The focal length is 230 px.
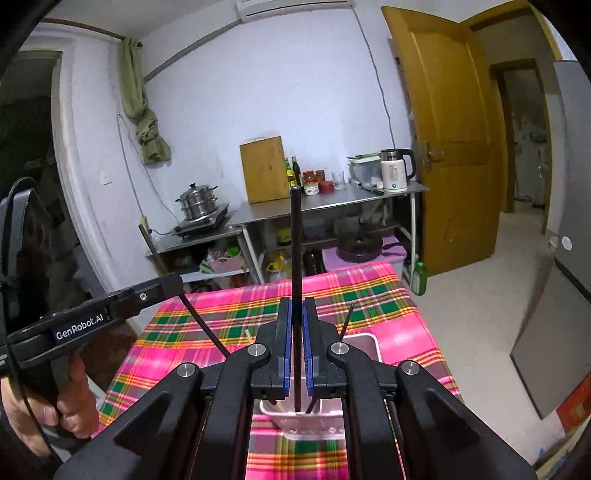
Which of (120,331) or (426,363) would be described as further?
(120,331)

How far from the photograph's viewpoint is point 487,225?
133.1 cm

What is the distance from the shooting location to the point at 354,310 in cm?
50.0

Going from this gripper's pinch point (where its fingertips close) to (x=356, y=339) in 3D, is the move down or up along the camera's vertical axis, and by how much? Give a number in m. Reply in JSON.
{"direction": "down", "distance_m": 0.082}

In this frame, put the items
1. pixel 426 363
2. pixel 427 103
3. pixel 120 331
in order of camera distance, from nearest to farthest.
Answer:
pixel 426 363
pixel 427 103
pixel 120 331

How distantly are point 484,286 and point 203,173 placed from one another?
7.540 feet

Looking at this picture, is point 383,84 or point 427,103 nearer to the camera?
point 427,103

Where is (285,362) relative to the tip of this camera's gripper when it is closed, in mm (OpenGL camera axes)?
(-4, -6, 52)

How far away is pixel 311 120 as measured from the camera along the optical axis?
141.6 cm

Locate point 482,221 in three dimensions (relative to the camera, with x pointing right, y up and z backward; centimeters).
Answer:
(147.7, 21.0, -131.6)

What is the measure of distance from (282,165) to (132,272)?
1240 millimetres

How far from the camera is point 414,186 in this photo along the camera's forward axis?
3.858ft

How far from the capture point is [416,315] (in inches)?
16.74

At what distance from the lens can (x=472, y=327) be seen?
39.22 inches

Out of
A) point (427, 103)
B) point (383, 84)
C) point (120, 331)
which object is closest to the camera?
point (427, 103)

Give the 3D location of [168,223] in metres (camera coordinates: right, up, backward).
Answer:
(-1.011, 0.204, -1.632)

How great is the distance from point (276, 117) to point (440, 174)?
117.5 centimetres

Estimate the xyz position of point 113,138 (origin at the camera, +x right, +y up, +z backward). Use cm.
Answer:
(-121.6, 73.8, -102.5)

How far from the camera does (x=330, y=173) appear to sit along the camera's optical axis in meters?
1.562

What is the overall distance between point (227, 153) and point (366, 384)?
1730mm

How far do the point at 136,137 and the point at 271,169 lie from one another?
1.101 m

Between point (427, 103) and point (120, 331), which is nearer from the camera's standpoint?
point (427, 103)

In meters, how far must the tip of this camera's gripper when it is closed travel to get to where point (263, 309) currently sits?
0.470

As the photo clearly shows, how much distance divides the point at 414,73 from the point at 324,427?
161.1 centimetres

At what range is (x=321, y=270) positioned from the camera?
1759 millimetres

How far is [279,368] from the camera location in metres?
0.073

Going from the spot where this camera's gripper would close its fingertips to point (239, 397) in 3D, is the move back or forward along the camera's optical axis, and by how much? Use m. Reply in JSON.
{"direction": "back", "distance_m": 0.073}
